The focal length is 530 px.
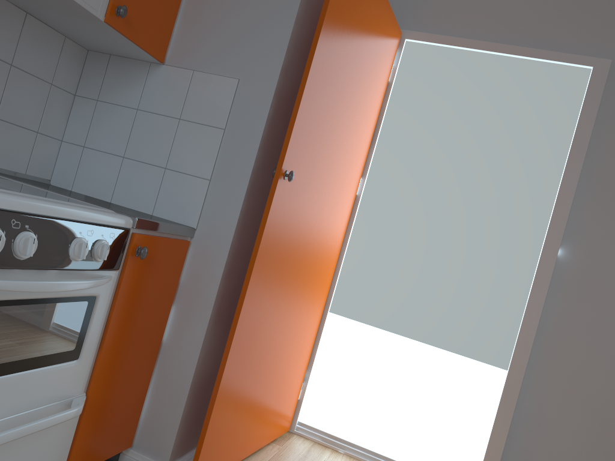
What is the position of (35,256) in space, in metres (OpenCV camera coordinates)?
(-0.57, 0.07, 1.19)

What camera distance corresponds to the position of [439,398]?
894 cm

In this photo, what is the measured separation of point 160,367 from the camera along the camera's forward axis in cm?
187

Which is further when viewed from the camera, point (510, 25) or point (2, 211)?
point (510, 25)

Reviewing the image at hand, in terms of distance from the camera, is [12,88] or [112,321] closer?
[112,321]

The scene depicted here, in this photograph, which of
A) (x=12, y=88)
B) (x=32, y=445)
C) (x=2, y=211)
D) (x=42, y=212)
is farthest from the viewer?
(x=12, y=88)

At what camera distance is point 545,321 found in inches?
92.3

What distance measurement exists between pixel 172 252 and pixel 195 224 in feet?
0.50

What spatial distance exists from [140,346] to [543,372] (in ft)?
5.64

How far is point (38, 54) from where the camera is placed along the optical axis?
1880mm

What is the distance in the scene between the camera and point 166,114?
6.40 feet

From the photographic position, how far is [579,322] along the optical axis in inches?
90.7

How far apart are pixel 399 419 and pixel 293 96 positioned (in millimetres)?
6131

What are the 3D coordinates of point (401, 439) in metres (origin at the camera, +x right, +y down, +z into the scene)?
(1.31, 2.57, 6.35)

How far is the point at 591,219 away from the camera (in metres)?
2.33

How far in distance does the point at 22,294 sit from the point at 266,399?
49.3 inches

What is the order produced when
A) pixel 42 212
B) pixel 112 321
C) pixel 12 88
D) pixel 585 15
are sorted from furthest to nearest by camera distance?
pixel 585 15 → pixel 12 88 → pixel 112 321 → pixel 42 212

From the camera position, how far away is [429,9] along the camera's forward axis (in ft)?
8.63

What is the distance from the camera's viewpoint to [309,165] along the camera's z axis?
199 cm

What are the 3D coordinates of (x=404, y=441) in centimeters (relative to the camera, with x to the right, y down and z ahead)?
(134, 257, 631)

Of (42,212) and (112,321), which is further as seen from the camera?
(112,321)

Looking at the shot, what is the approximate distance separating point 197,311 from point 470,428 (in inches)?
277

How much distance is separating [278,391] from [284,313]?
410 millimetres
